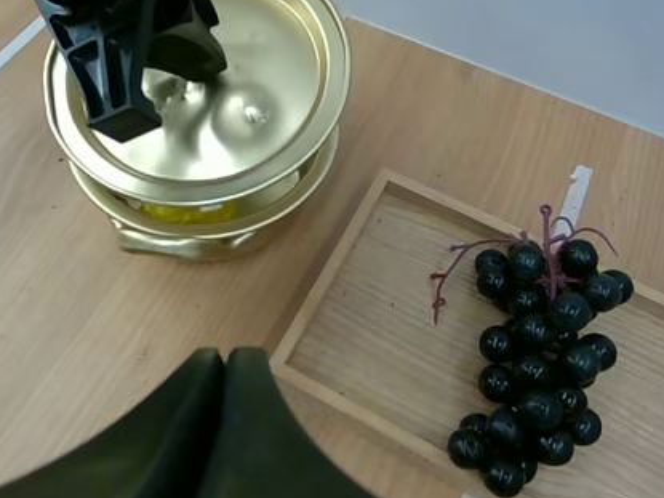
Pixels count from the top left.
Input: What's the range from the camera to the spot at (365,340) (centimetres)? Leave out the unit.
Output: 38.3
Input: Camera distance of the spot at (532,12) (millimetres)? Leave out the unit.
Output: 444
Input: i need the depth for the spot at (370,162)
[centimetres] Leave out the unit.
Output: 45.4
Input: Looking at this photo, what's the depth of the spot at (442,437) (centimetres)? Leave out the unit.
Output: 35.9
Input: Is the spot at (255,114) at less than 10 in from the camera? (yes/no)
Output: No
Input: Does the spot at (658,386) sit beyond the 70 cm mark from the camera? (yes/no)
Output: No
